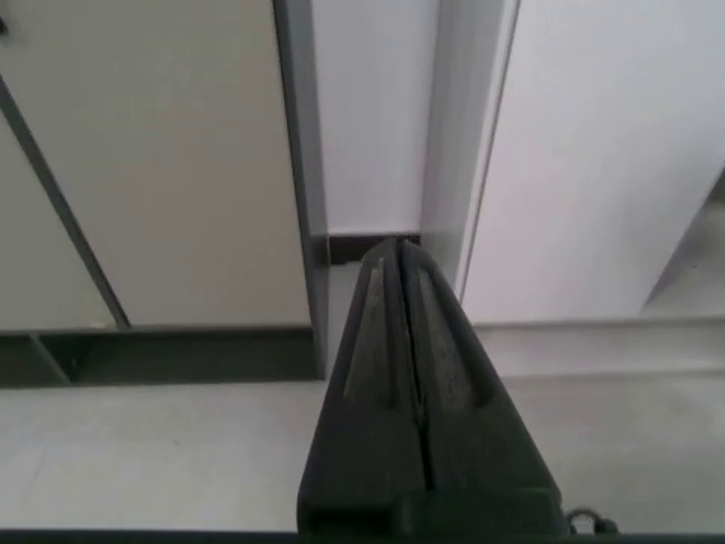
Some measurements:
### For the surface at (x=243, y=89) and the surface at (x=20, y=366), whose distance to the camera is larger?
Of the two, the surface at (x=243, y=89) and the surface at (x=20, y=366), the farther is the surface at (x=20, y=366).

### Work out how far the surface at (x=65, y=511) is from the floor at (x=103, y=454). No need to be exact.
The surface at (x=65, y=511) and the floor at (x=103, y=454) sit about 8 centimetres from each other.

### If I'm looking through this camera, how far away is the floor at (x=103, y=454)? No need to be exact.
From the viewpoint of this photo, the floor at (x=103, y=454) is 65 centimetres away.

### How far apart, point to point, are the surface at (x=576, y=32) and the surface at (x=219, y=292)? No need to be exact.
The vector from the surface at (x=576, y=32) to the surface at (x=219, y=292) has a length of 46 centimetres.

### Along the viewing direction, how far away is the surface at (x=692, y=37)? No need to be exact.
In camera coordinates, the surface at (x=692, y=37) has a depth of 42 centimetres.

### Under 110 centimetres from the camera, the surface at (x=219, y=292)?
yes

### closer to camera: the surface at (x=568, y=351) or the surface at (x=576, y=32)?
Of the surface at (x=576, y=32) and the surface at (x=568, y=351), the one nearer the lens is the surface at (x=576, y=32).

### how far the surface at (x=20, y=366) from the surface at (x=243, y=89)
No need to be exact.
Measured point to point, the surface at (x=20, y=366) and the surface at (x=243, y=89) are 56 centimetres apart.

